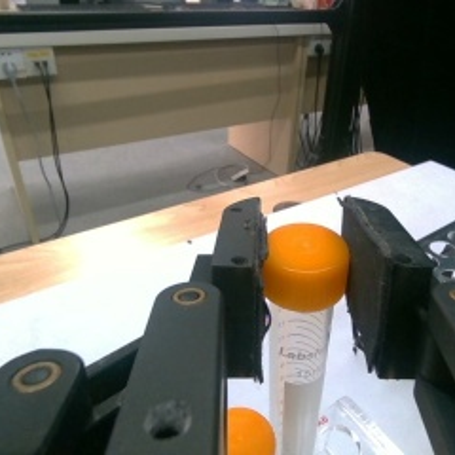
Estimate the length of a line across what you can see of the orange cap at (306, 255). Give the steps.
Real span ~ 2.1 cm
Endpoints: (306, 224), (306, 311)
Span in pixels = 311 - 224 = 87 px
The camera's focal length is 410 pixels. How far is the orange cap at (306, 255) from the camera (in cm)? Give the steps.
Distance = focal length * real span / span in pixels = 410 * 2.1 / 87 = 9.9 cm
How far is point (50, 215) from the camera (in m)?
1.61
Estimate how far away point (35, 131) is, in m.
1.34
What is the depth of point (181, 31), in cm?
138.6
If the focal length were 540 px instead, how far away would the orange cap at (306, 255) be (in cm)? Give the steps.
Distance = focal length * real span / span in pixels = 540 * 2.1 / 87 = 13.0 cm
